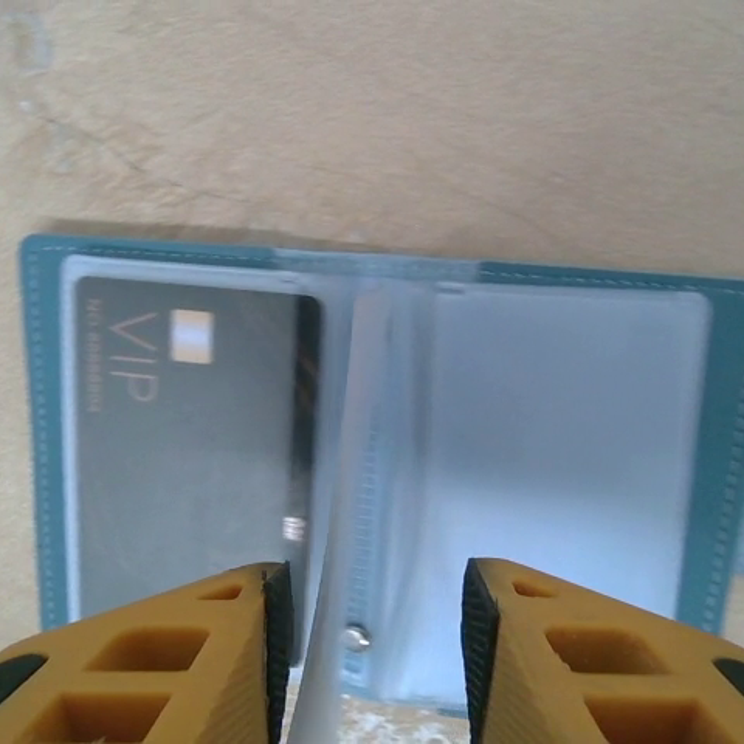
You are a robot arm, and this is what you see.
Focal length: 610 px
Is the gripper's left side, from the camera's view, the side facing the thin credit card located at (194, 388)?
yes
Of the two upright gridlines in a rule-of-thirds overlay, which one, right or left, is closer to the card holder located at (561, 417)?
right
